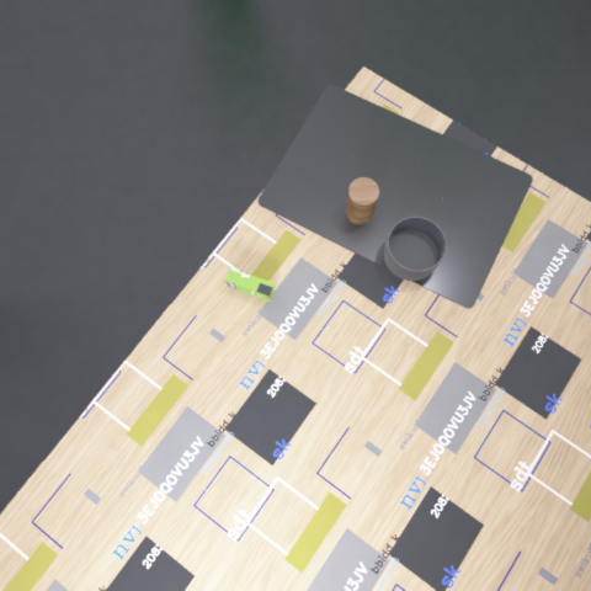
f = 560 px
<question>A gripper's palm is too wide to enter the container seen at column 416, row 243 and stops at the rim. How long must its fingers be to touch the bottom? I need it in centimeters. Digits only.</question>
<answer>4.6</answer>
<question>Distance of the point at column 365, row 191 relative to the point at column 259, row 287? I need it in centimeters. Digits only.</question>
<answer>22.2</answer>
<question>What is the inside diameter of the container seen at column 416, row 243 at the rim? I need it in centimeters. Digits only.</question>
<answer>8.7</answer>
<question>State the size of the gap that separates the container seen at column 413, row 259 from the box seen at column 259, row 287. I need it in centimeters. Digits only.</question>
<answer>18.3</answer>
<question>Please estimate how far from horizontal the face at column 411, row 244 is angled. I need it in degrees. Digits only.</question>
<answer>0</answer>
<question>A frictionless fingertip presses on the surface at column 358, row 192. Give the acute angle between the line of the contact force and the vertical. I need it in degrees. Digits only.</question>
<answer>0</answer>
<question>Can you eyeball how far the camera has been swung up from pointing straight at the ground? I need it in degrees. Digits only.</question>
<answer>16</answer>
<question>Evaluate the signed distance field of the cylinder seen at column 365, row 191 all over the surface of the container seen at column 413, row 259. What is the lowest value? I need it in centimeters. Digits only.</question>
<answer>4.4</answer>
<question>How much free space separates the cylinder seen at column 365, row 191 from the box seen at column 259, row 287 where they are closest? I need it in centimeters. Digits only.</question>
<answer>17.0</answer>
